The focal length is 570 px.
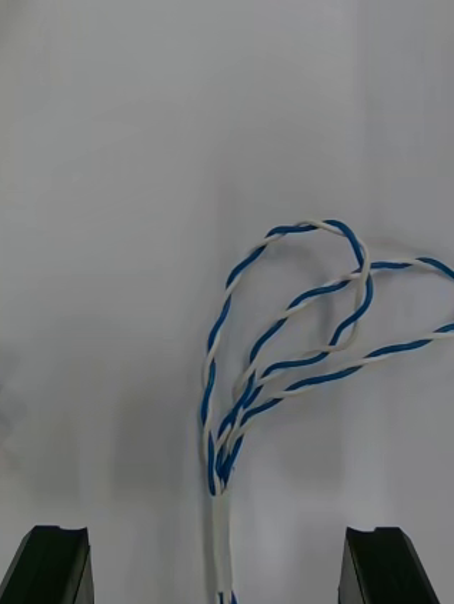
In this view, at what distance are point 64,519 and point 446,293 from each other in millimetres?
91

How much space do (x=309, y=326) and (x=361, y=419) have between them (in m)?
0.02

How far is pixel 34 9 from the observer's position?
10.0 centimetres

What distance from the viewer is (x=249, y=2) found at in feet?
0.33

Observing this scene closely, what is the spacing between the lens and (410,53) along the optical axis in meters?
0.10

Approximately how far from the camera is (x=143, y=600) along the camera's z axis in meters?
0.12

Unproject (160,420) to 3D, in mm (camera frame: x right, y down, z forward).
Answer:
(-14, 24, 116)

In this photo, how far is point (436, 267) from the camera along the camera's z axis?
11.3 centimetres

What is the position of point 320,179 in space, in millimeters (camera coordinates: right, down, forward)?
(18, -24, 109)

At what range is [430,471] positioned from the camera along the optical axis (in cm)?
12.2

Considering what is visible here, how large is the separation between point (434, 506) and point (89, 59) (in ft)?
0.38

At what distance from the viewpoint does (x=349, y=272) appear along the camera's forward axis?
112 mm

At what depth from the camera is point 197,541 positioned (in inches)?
4.80

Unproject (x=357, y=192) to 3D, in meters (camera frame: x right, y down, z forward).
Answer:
(0.025, -0.022, 0.109)

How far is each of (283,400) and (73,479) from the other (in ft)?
0.15

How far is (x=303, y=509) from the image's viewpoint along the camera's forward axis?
0.400ft

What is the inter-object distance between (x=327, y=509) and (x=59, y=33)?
109mm

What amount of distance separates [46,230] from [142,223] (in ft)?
0.06
